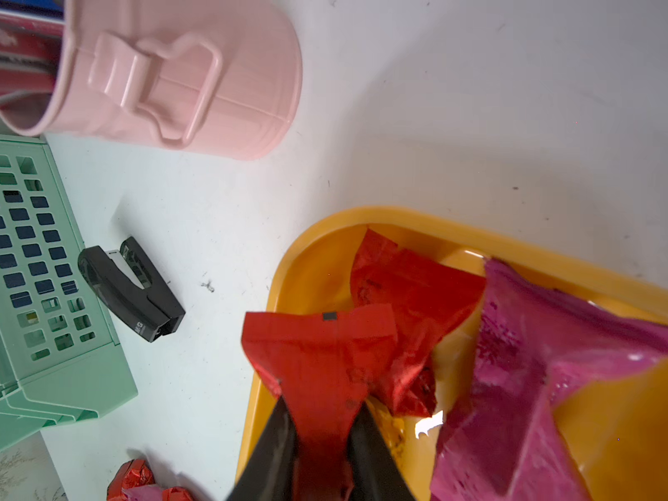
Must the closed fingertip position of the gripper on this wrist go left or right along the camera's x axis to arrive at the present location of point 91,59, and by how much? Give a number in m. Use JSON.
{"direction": "left", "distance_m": 0.068}

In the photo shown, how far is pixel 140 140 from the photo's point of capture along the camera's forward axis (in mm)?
114

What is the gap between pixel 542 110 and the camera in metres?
0.124

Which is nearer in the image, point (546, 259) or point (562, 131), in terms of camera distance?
point (546, 259)

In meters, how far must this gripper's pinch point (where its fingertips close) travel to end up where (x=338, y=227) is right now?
0.059

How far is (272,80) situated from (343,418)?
5.73 inches

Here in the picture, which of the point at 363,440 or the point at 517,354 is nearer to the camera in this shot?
the point at 363,440

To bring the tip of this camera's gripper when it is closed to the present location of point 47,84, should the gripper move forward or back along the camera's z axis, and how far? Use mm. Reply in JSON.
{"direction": "back", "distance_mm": 17}

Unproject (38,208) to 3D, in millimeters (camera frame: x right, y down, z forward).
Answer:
(-345, -46, 300)

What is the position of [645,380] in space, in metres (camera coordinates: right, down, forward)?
(0.125, 0.049, 0.123)

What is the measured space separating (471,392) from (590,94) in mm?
122

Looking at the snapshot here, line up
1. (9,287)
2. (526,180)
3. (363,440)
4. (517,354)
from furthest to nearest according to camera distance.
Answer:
(9,287), (526,180), (517,354), (363,440)

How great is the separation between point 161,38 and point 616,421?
228mm

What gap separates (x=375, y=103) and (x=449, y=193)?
58 millimetres

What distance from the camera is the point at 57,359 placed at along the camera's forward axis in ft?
0.906

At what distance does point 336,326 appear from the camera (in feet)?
0.296

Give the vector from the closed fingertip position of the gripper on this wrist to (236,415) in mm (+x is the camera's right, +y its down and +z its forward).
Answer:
(-81, 87, 149)

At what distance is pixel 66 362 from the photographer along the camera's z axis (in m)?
0.280

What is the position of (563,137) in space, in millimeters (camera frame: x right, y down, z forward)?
(94, -43, 123)

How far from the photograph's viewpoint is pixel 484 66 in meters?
0.130

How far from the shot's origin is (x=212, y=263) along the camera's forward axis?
22.5cm

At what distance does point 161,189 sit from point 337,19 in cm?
19.0

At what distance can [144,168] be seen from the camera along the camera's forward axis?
0.804ft

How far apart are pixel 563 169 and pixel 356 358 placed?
0.115m

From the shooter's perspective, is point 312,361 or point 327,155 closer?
point 312,361

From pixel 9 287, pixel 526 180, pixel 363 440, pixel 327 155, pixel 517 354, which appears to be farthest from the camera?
pixel 9 287

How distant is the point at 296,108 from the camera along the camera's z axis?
0.169 metres
